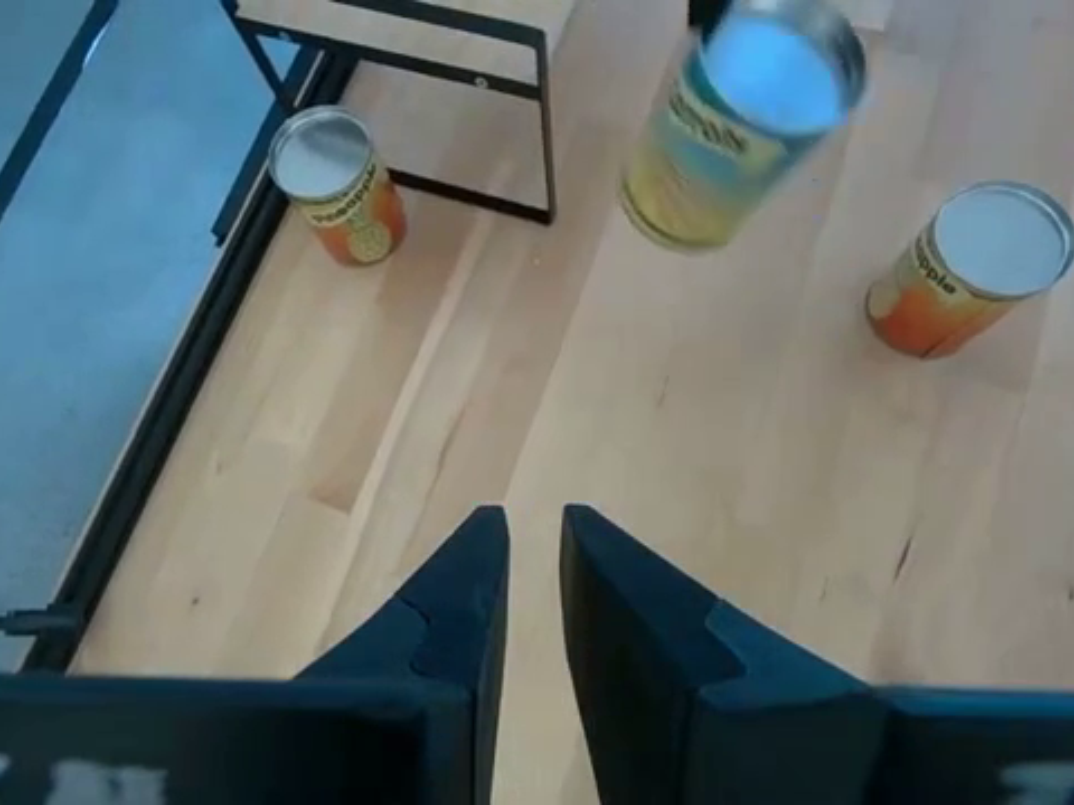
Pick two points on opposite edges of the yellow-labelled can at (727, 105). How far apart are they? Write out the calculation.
True span ~ 6.1 cm
Opposite edges: (683, 62), (791, 168)
Apparent span = sqrt((791 - 683)**2 + (168 - 62)**2) = 151 px
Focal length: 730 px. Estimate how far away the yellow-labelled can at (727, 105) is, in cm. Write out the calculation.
Distance = focal length * true span / apparent span = 730 * 6.1 / 151 = 29.5 cm
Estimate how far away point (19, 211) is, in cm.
166.9
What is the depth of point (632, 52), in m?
0.56
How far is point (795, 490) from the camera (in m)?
0.45
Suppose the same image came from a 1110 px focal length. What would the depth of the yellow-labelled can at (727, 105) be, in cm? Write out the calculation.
Distance = focal length * true span / apparent span = 1110 * 6.1 / 151 = 44.8 cm
